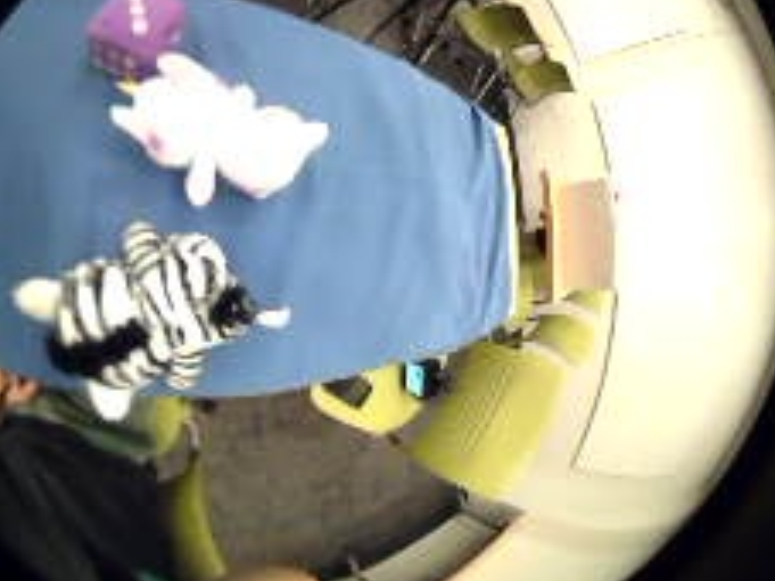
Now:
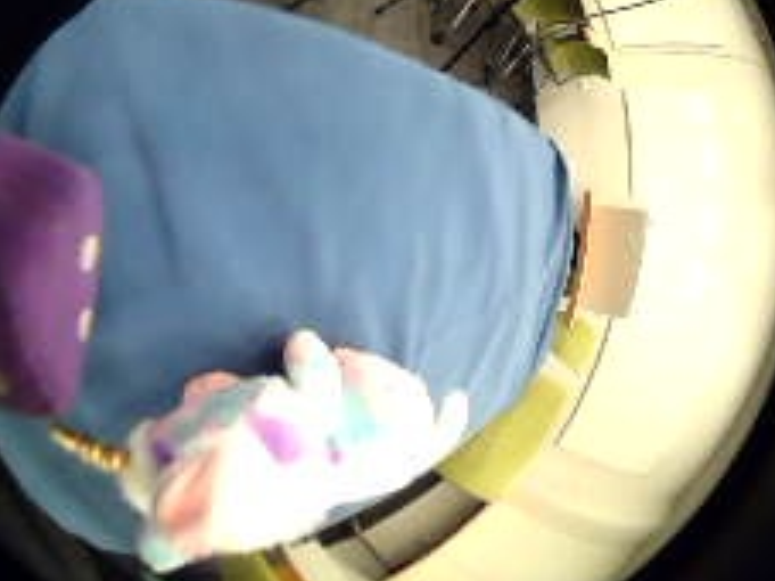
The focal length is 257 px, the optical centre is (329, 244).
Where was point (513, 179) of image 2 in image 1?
[404, 100]
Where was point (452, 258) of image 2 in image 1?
[344, 124]
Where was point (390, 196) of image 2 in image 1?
[294, 79]
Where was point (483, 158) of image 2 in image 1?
[368, 80]
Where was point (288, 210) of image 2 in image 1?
[239, 73]
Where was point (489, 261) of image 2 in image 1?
[384, 141]
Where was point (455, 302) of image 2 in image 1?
[353, 155]
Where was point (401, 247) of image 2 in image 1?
[302, 104]
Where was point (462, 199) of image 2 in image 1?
[349, 95]
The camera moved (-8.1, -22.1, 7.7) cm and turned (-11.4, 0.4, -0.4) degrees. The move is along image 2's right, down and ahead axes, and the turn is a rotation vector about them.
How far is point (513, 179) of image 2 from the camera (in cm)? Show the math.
Match in image 1: (404, 100)
Lens distortion: too large to triangulate
Estimated depth ~ 23.4 cm
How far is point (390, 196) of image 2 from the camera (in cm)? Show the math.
Match in image 1: (294, 79)
Lens distortion: too large to triangulate
Estimated depth ~ 15.6 cm
